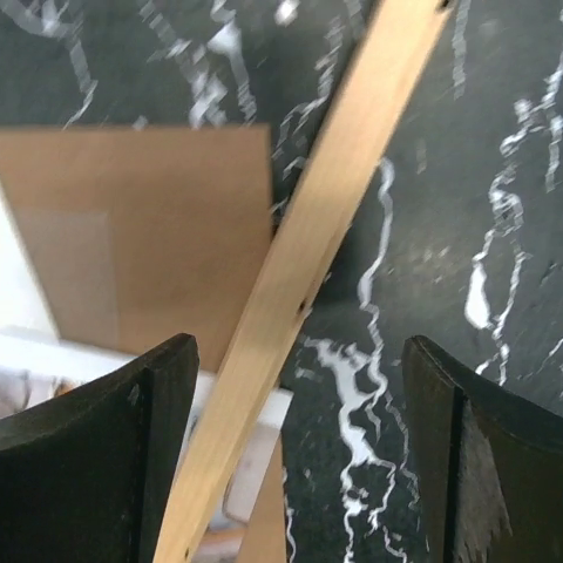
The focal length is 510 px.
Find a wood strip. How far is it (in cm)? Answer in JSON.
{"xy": [276, 290], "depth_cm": 18.0}
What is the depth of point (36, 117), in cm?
16.0
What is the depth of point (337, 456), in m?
0.217
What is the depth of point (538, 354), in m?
0.208
